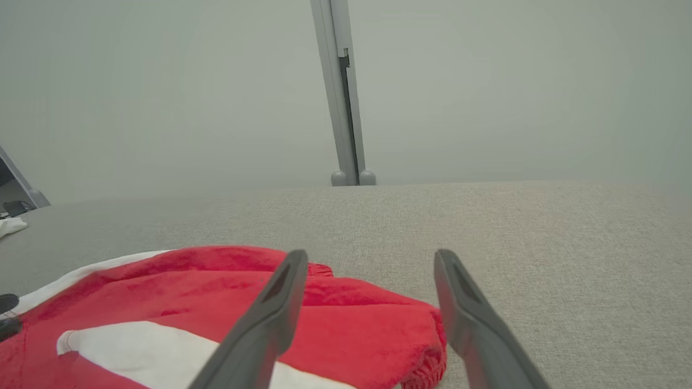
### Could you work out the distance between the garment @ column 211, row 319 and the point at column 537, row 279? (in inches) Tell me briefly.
About 10.0 inches apart.

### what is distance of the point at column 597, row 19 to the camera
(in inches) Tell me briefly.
It's roughly 21.4 inches from the lens.

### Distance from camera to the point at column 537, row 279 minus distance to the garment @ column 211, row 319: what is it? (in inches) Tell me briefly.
1.6 inches more distance.

